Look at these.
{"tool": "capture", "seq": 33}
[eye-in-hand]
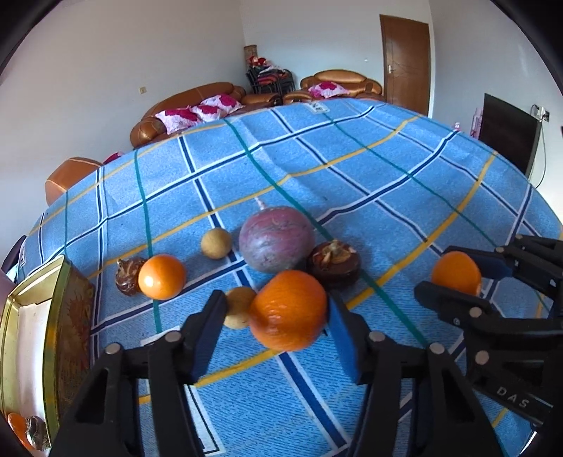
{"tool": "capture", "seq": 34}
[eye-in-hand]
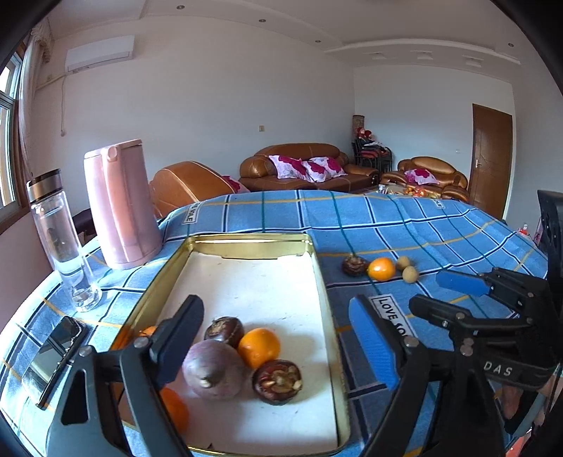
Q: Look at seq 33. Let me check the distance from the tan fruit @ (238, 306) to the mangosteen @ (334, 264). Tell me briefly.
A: Best guess: 6.8 centimeters.
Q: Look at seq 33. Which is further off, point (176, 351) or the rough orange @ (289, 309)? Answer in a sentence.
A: The rough orange @ (289, 309) is further.
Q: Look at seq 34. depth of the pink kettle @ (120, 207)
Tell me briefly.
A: Maybe 25.5 centimeters.
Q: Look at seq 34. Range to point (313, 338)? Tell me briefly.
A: 20.5 centimeters from the camera.
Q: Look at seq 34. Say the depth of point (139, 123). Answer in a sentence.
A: It's 171.2 centimeters away.
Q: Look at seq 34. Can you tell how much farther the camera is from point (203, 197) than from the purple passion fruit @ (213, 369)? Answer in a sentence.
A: I'd say 104.5 centimeters.
